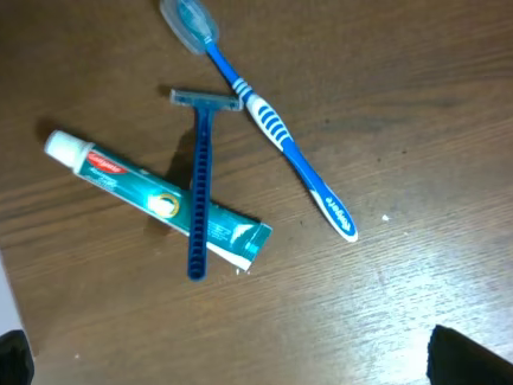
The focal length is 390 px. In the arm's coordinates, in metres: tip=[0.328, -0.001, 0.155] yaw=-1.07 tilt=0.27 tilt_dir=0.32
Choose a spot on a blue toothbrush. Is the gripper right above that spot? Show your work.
Blue toothbrush: at (186, 19)
Spot straight below the gripper: (205, 235)
Error right in the picture: about -0.011 m
Error up in the picture: about 0.127 m
Picture right, in the arm's axes = (cos(yaw), sin(yaw)) = (cos(-1.07), sin(-1.07)) = (0.480, -0.877)
Picture up, in the arm's axes = (-sin(yaw), cos(yaw)) = (0.877, 0.480)
Move = error right * picture right + error up * picture up = -0.011 * (0.480, -0.877) + 0.127 * (0.877, 0.480) = (0.106, 0.071) m
Goal = tip + move = (0.328, -0.001) + (0.106, 0.071) = (0.434, 0.070) m
Length of the move = sqrt(0.106^2 + 0.071^2) = 0.128 m
Lined up (within 0.02 m)? 0.128 >= 0.02, so no
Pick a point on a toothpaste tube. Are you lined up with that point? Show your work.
Toothpaste tube: at (238, 235)
Spot straight below the gripper: (205, 235)
Error right in the picture: about 0.022 m
Error up in the picture: about -0.004 m
Picture right, in the arm's axes = (cos(yaw), sin(yaw)) = (cos(-1.07), sin(-1.07)) = (0.480, -0.877)
Picture up, in the arm's axes = (-sin(yaw), cos(yaw)) = (0.877, 0.480)
Move = error right * picture right + error up * picture up = 0.022 * (0.480, -0.877) + (-0.004) * (0.877, 0.480) = (0.007, -0.021) m
Goal = tip + move = (0.328, -0.001) + (0.007, -0.021) = (0.335, -0.022) m
Length of the move = sqrt(0.007^2 + (-0.021)^2) = 0.022 m
Lined up (within 0.02 m)? 0.022 >= 0.02, so no
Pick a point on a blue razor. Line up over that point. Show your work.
Blue razor: at (207, 104)
Spot straight below the gripper: (205, 235)
Error right in the picture: about 0.002 m
Error up in the picture: about 0.076 m
Picture right, in the arm's axes = (cos(yaw), sin(yaw)) = (cos(-1.07), sin(-1.07)) = (0.480, -0.877)
Picture up, in the arm's axes = (-sin(yaw), cos(yaw)) = (0.877, 0.480)
Move = error right * picture right + error up * picture up = 0.002 * (0.480, -0.877) + 0.076 * (0.877, 0.480) = (0.068, 0.035) m
Goal = tip + move = (0.328, -0.001) + (0.068, 0.035) = (0.396, 0.034) m
Length of the move = sqrt(0.068^2 + 0.035^2) = 0.076 m
Lined up already (within 0.02 m)? 0.076 >= 0.02, so no
